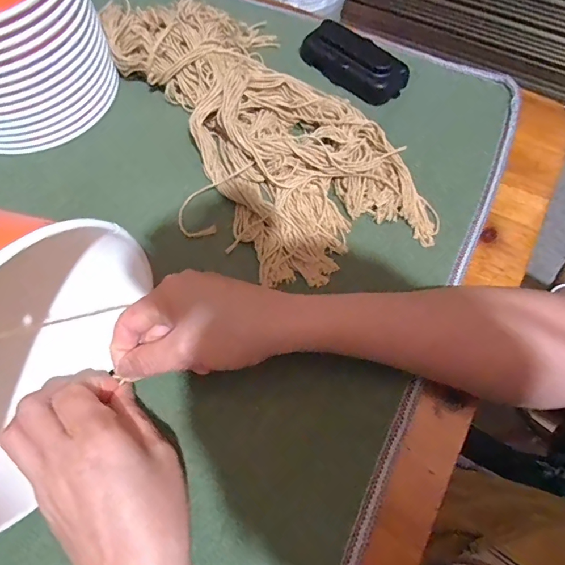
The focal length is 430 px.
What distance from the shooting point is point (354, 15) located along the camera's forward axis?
150.5 centimetres

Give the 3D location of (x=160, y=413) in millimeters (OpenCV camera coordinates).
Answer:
(-84, 90, 292)

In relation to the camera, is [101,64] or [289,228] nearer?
[289,228]

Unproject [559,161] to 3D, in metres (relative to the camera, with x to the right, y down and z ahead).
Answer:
(0.256, -0.113, 0.398)

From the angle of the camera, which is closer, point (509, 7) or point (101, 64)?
point (101, 64)

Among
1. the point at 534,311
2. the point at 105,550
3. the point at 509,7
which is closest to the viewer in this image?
the point at 105,550

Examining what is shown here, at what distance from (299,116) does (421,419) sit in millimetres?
271

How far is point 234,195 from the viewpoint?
35.4 centimetres

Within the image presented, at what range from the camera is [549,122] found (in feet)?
1.348

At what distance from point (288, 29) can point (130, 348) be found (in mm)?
409

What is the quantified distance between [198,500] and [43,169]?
0.304 metres

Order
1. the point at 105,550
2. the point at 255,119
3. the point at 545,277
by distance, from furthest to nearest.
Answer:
the point at 545,277 → the point at 255,119 → the point at 105,550

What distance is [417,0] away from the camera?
1.361m

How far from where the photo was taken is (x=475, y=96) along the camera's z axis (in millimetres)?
427

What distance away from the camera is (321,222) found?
0.349 m

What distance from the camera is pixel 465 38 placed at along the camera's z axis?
4.576 ft

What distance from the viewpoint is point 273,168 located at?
35.4 centimetres

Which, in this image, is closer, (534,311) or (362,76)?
(534,311)

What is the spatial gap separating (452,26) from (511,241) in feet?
4.426

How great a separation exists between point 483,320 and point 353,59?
0.280 metres

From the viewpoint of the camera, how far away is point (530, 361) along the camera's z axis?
0.271m

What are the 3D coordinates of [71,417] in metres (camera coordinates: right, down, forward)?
(-0.118, 0.075, 0.236)

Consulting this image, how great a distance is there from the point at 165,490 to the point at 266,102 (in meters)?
0.311
